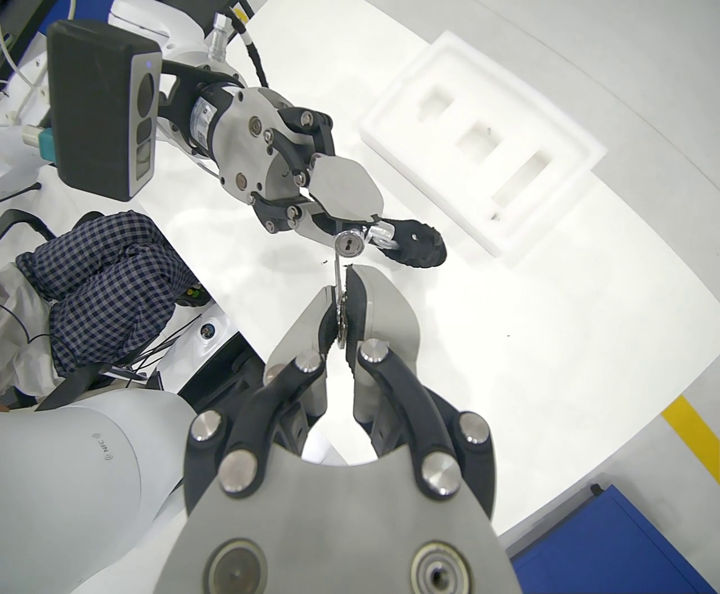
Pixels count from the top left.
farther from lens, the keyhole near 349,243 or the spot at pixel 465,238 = spot at pixel 465,238
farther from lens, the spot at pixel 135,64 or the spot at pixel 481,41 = spot at pixel 481,41
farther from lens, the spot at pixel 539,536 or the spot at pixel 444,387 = spot at pixel 539,536
